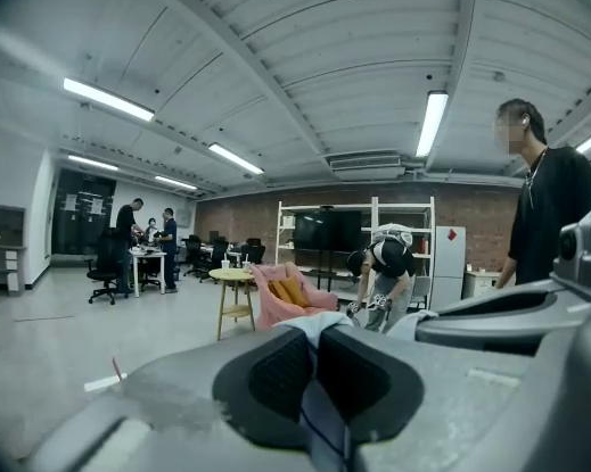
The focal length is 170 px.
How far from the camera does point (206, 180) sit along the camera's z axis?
4605mm

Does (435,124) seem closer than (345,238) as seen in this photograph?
Yes

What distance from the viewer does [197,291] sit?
3.000 meters

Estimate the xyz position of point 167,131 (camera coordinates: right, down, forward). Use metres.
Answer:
(-2.103, -1.682, 2.196)

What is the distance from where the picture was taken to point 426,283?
70.01 inches

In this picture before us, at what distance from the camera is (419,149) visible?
1764 millimetres

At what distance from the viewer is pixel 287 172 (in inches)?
151.99

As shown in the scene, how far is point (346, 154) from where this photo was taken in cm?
273.0

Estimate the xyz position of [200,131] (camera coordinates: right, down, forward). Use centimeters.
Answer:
(-157.4, -170.3, 237.8)

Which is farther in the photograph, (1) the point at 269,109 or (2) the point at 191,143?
(2) the point at 191,143

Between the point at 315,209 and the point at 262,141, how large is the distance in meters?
1.535

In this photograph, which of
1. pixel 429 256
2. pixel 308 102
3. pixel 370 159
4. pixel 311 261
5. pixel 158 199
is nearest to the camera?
pixel 308 102

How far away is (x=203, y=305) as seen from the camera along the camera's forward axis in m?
2.423

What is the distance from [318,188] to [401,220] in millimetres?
1909

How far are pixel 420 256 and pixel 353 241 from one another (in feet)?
3.552

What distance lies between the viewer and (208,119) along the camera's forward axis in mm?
2113

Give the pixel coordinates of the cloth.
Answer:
(322, 417)

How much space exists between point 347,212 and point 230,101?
233.1 centimetres
